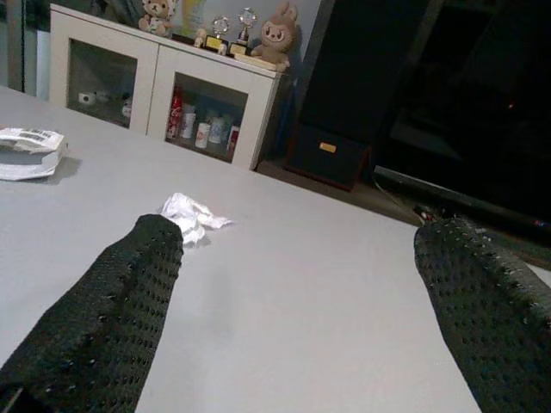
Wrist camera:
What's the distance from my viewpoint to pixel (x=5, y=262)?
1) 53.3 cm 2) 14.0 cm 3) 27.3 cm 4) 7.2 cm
3
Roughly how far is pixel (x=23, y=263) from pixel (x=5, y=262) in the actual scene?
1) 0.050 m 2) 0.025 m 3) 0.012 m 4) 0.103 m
3
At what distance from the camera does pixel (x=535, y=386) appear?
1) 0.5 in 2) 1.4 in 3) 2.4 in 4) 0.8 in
3
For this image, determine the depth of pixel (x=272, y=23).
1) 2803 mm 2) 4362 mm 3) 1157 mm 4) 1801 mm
3
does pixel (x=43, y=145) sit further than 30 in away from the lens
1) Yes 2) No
2
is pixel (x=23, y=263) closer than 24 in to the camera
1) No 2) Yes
2
